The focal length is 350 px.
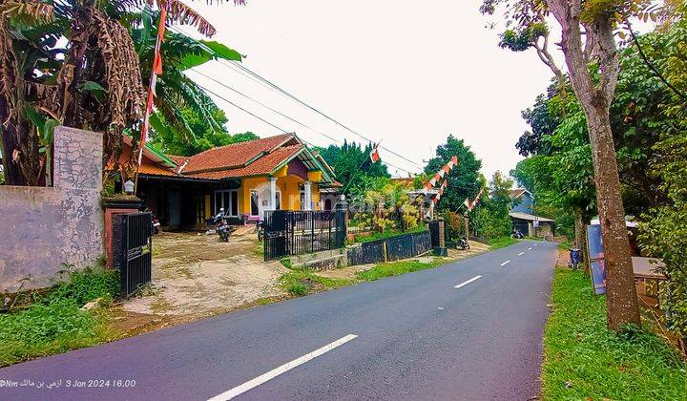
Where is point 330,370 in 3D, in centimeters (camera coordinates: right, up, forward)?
(-15, -202, 416)

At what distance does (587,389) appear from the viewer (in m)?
3.64

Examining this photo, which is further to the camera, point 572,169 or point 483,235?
point 483,235

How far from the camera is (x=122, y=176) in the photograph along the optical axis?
9.13 m

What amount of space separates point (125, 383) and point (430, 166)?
3285 cm

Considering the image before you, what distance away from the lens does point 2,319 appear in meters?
5.34

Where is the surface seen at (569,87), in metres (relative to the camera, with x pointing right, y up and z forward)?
(6.15, 3.08, 9.58)

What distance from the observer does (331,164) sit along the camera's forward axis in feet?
120

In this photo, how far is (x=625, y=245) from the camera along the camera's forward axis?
4957 mm

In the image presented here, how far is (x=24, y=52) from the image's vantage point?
7.60 metres

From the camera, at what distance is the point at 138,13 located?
8.97 meters

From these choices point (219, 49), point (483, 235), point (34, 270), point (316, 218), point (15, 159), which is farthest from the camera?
point (483, 235)

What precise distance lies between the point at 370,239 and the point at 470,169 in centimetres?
2017

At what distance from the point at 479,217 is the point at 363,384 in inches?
1419

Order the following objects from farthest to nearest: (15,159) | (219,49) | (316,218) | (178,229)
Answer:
(178,229)
(316,218)
(219,49)
(15,159)

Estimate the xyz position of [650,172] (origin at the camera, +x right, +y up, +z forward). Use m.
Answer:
(5.57, 0.51, 6.38)

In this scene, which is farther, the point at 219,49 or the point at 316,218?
the point at 316,218

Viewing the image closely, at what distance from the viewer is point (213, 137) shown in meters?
32.9

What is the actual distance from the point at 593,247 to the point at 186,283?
893 centimetres

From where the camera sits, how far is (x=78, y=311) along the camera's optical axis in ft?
19.2

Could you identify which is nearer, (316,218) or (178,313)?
(178,313)

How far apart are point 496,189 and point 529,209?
97.8 feet

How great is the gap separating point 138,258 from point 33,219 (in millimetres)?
1973
